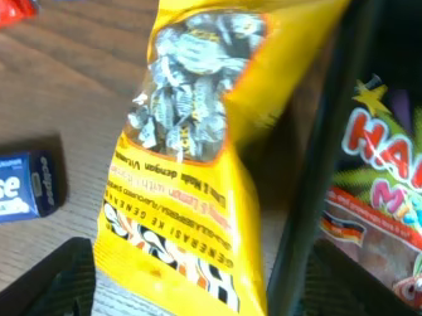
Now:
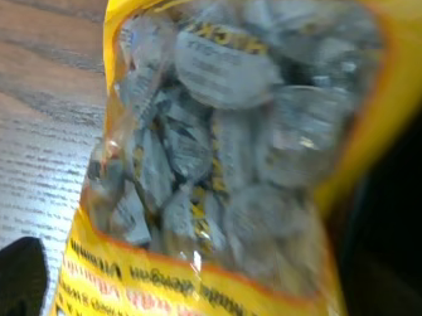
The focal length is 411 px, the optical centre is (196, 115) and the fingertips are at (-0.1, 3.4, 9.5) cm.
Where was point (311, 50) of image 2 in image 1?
[243, 41]
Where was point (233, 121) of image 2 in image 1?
[204, 80]
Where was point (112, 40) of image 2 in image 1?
[152, 43]
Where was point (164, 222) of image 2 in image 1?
[166, 140]
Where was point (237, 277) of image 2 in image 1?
[198, 165]
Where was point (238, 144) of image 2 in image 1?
[205, 92]
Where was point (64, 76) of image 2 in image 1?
[126, 68]
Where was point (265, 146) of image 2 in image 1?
[218, 93]
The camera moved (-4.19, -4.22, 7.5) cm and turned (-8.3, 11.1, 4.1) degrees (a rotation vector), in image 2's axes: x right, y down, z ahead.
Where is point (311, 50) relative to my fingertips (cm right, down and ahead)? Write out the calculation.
Match in image 1: (243, 41)
Lens distortion: small
Without the rotation = (243, 41) rotated by (8.3, -11.1, -4.1) degrees = (155, -23)
Disparity in x = 155 - 311 = -156 px
Pixels from centre = 155 - 196 = -41 px
Depth = (focal length * move right - pixels from centre * move ahead) / disparity = (411 * (-4.19) - (-41) * 7.5) / (-156) = (-1722.09 - (-307.5)) / (-156) = -1414.59 / (-156) = 9.1 cm
Right of the camera = (x - centre x) * depth / focal length = (311 - 196) * 9.1 / 411 = 2.5 cm
Down from the camera = (y - centre y) * depth / focal length = (50 - 115) * 9.1 / 411 = -1.4 cm
From the fingertips = (right, down, depth) - fingertips = (2.5, -1.4, 9.1) - (-0.1, 3.4, 9.5) = (2.6, -4.8, -0.4) cm
Between the fingers? no
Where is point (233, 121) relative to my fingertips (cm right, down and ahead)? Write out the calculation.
Match in image 1: (204, 80)
Lens distortion: small
Without the rotation = (204, 80) rotated by (8.3, -11.1, -4.1) degrees = (118, 20)
Disparity in x = 118 - 233 = -115 px
Pixels from centre = 118 - 196 = -78 px
Depth = (focal length * move right - pixels from centre * move ahead) / disparity = (411 * (-4.19) - (-78) * 7.5) / (-115) = (-1722.09 - (-585)) / (-115) = -1137.09 / (-115) = 9.9 cm
Right of the camera = (x - centre x) * depth / focal length = (233 - 196) * 9.9 / 411 = 0.9 cm
Down from the camera = (y - centre y) * depth / focal length = (121 - 115) * 9.9 / 411 = 0.1 cm
From the fingertips = (right, down, depth) - fingertips = (0.9, 0.1, 9.9) - (-0.1, 3.4, 9.5) = (1.0, -3.3, 0.4) cm
Between the fingers? no
